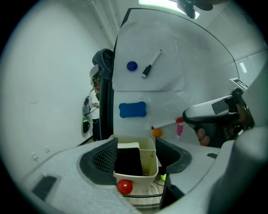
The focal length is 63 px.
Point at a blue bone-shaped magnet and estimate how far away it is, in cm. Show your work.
Position in the image: (132, 110)
Opposite edges: (120, 110), (145, 109)
Apparent size = sqrt((145 - 120)^2 + (110 - 109)^2) = 25 px
Real size ≈ 6.6 cm
Distance from the camera = focal length * real size / apparent size = 63 * 6.6 / 25 = 16.6 cm
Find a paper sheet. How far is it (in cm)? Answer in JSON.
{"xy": [147, 50], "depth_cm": 15.6}
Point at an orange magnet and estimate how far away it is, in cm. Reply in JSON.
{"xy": [156, 132], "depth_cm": 16.6}
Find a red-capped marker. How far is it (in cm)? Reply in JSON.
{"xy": [167, 123], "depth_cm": 16.5}
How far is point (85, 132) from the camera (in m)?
1.255
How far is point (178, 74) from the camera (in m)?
0.150
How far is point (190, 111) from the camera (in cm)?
8.6
